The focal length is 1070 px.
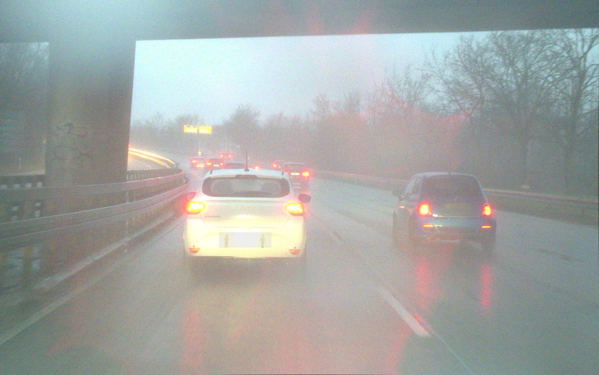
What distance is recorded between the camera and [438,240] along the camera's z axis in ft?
62.8

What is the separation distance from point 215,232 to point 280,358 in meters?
1.78

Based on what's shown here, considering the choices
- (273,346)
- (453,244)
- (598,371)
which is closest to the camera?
(598,371)

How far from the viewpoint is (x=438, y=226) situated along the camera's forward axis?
62.8 feet

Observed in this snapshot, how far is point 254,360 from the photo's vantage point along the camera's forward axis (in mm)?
13491

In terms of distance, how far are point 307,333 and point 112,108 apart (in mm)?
11312

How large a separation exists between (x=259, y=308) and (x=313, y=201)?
152cm

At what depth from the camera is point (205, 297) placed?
533 inches

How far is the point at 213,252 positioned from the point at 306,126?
1.99 m

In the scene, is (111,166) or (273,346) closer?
(273,346)

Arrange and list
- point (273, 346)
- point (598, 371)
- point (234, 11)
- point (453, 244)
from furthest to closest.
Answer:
point (234, 11)
point (453, 244)
point (273, 346)
point (598, 371)

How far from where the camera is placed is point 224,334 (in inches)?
533

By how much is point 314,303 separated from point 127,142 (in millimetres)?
15573

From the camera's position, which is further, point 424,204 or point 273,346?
point 424,204

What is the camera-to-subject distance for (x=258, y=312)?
13.6 m

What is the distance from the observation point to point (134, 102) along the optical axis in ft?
92.8

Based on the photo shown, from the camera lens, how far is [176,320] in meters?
13.5

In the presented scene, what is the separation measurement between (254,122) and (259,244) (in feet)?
5.09

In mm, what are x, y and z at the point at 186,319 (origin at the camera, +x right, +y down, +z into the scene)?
(-1401, 1704, 13501)

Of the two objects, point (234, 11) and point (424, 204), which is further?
point (234, 11)

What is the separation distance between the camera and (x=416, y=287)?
1920 cm

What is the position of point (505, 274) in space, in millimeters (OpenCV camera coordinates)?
(3691, 1605, 18978)

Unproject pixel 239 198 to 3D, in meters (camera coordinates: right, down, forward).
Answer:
(-0.75, 0.18, 13.64)
